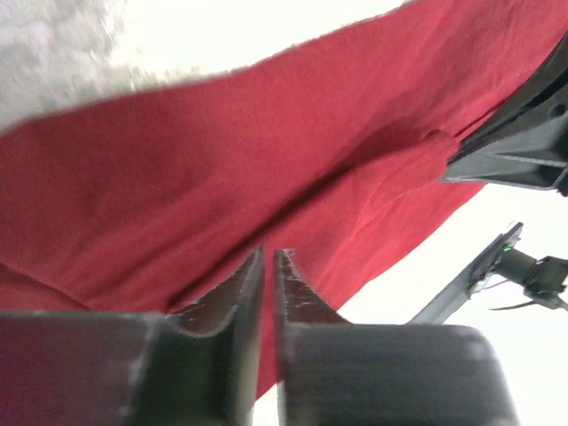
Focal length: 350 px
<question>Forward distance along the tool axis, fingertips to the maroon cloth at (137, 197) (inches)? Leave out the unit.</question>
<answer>1.1</answer>
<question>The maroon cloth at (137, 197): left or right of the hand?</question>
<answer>left</answer>
